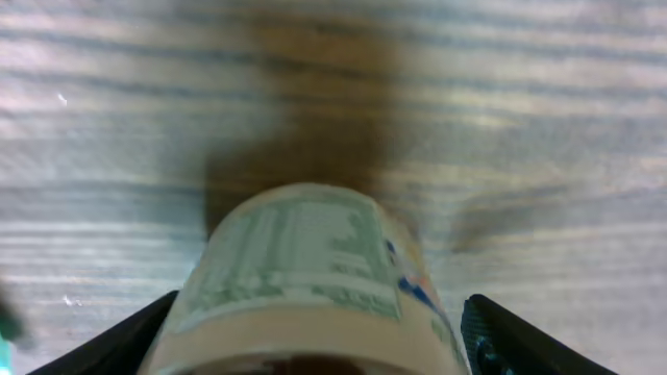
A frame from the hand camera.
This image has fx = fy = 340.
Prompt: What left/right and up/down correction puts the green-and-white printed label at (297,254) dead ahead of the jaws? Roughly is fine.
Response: 1 cm to the left / 3 cm up

